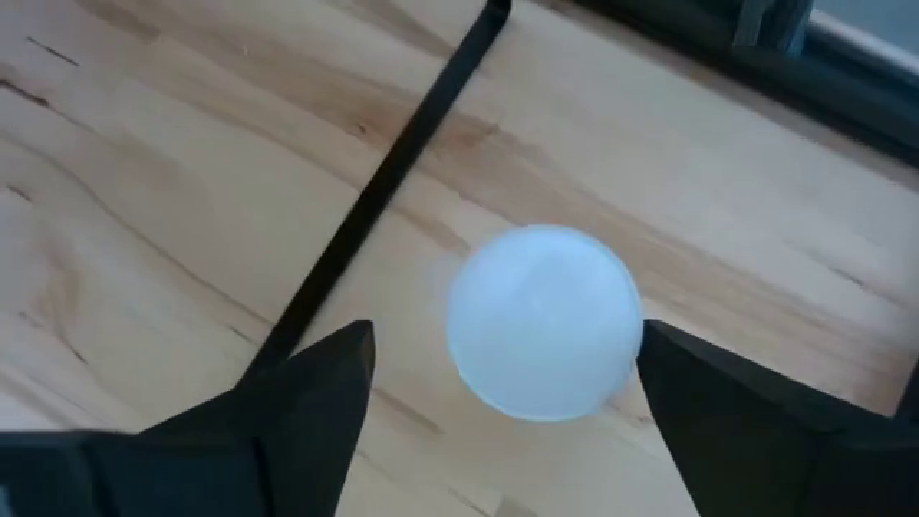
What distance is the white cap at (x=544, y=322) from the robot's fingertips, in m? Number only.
0.010

